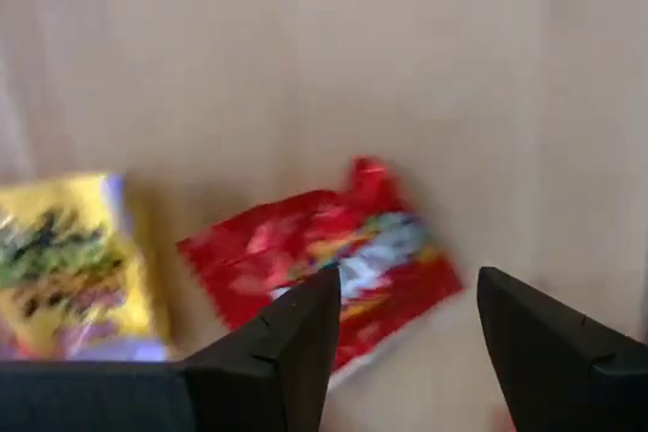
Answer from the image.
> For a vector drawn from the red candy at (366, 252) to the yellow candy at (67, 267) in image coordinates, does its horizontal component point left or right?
left
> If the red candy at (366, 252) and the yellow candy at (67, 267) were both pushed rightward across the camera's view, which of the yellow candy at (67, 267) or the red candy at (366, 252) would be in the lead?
the red candy
